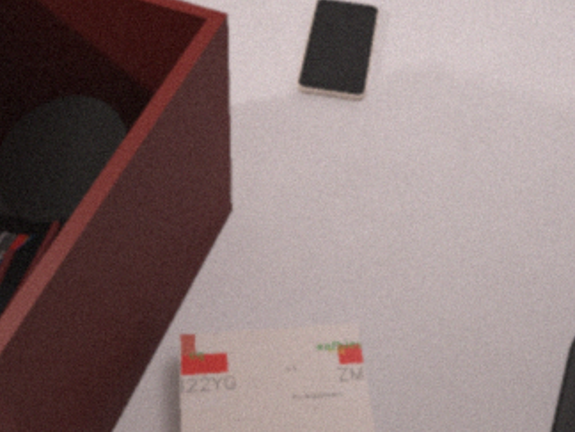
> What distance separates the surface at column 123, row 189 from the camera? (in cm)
53.1 centimetres.
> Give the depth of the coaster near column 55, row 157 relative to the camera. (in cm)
63.5 centimetres.
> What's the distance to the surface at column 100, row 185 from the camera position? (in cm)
51.4 centimetres.
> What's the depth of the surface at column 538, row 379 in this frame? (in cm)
69.3 centimetres.
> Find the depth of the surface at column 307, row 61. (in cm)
90.3 centimetres.
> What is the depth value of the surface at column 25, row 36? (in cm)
69.6 centimetres.
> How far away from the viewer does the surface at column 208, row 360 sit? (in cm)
66.4 centimetres.
